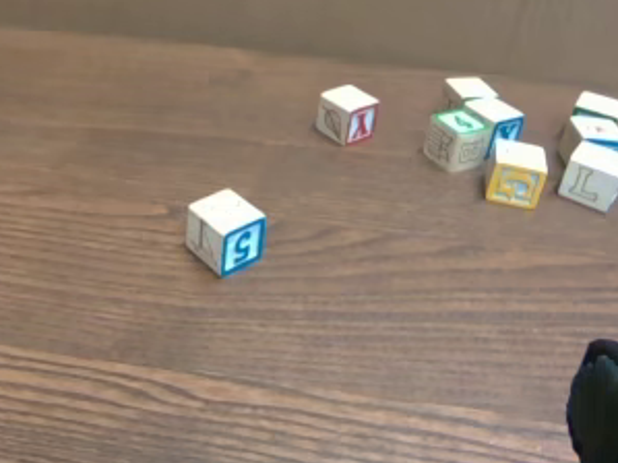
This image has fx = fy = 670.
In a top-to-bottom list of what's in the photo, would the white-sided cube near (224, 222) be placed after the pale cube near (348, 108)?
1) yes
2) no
1

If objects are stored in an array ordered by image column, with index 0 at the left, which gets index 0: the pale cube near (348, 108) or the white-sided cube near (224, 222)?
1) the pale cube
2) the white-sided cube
2

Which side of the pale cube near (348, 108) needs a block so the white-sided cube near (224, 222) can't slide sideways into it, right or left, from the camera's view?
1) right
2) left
2

